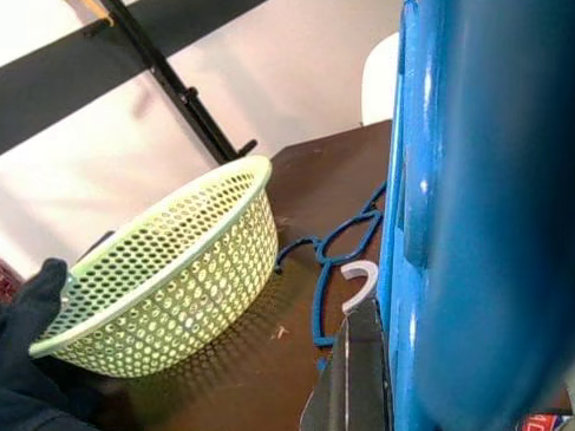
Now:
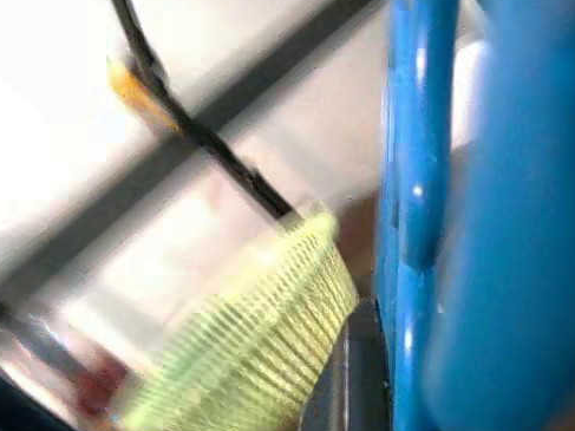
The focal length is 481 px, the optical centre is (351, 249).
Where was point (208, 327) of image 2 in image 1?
[119, 248]
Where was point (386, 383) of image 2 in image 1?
on the gripper
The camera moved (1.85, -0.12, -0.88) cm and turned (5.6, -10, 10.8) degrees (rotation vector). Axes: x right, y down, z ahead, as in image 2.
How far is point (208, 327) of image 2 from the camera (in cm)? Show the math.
Same point in image 1: (119, 248)
Lens distortion: small
Corrected for the turn = (119, 248) rotated by (-5.6, 10, -10.8) degrees = (221, 327)
Shift in x = 221 - 208 = 13 px
Pixels from centre = 221 - 351 = -130 px
Depth = (focal length × move right - pixels from centre × move ahead) / shift = (481 × 1.85 - (-130) × (-0.88)) / 13 = (889.85 - 114.4) / 13 = 775.45 / 13 = 59.7 cm
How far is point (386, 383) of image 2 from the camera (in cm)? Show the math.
Same point in image 1: it moves with the camera, so can't triangulate
Depth by eye ≈ 7.2 cm
